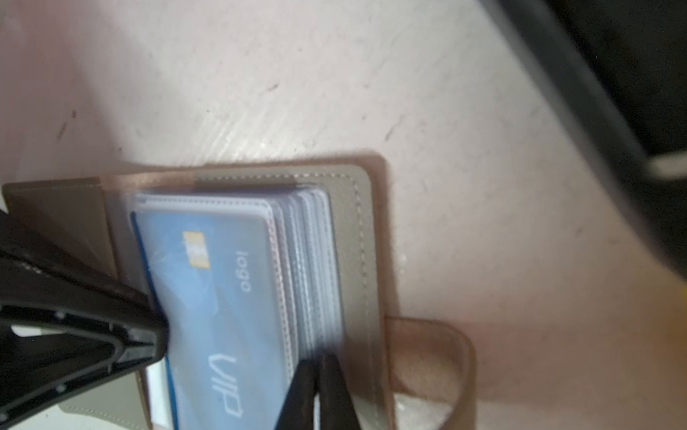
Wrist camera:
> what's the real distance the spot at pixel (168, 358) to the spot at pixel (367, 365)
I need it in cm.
My estimate is 7.5 cm.
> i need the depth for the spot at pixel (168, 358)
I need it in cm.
Close to 12.1 cm.
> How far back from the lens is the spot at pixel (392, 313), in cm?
Estimated at 9.5 cm.
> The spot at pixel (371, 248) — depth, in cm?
Estimated at 8.7 cm.
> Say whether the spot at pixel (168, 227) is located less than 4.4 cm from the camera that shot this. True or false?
False.
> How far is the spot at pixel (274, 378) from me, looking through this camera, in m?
The depth is 0.103 m.
